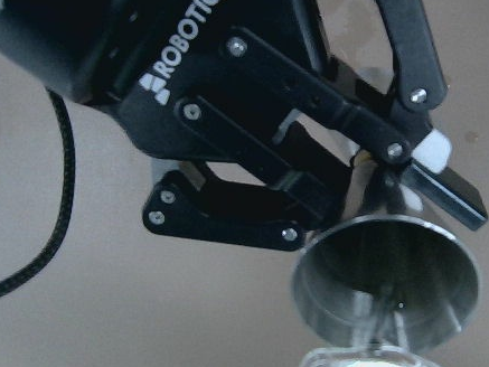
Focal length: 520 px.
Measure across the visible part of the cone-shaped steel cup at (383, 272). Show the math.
Physical size ≈ 4.7 cm
Opposite edges: (320, 231), (464, 325)
Apparent size = √((464 - 320)² + (325 - 231)²) = 172 px
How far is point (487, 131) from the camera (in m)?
0.382
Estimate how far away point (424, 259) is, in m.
0.155
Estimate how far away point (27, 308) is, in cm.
53.1
